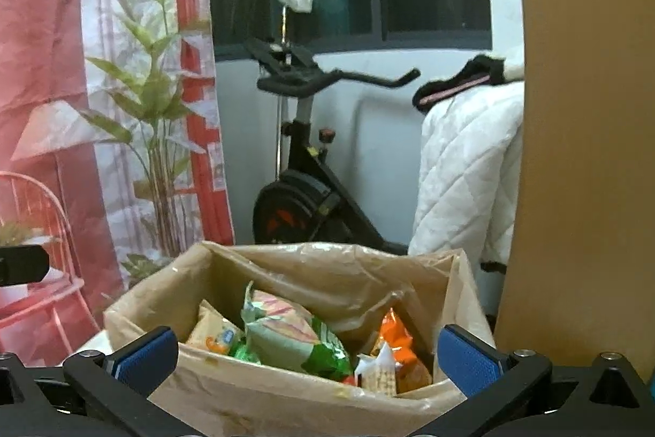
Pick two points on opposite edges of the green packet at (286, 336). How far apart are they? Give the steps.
True size ≈ 11.8 cm
Opposite edges: (241, 315), (350, 367)
Size in pixels = √((350 - 241)² + (367 - 315)²) = 121 px
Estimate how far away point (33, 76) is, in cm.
73.7
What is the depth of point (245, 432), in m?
0.278
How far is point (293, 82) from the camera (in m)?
1.060
